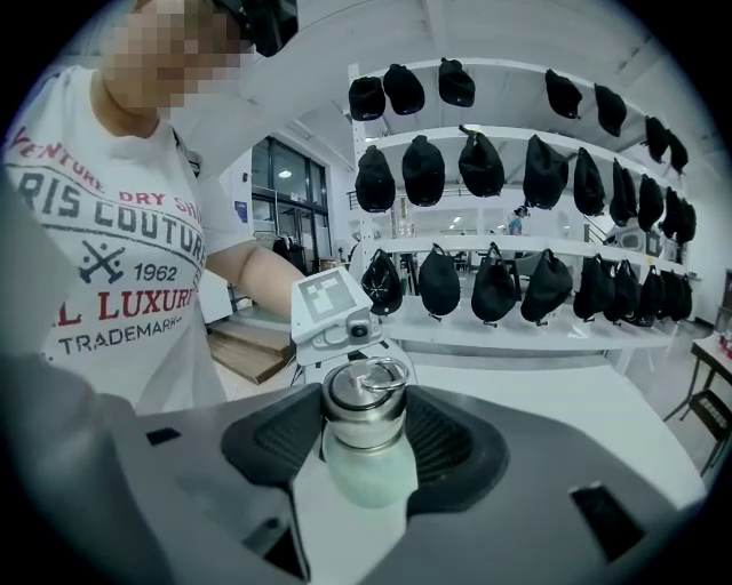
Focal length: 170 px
the point at 260,237 behind the point at 427,330 (depth): 271.7 cm
the point at 332,265 observed depth: 543.9 cm
closer: the point at 443,406 or the point at 398,417: The point at 443,406
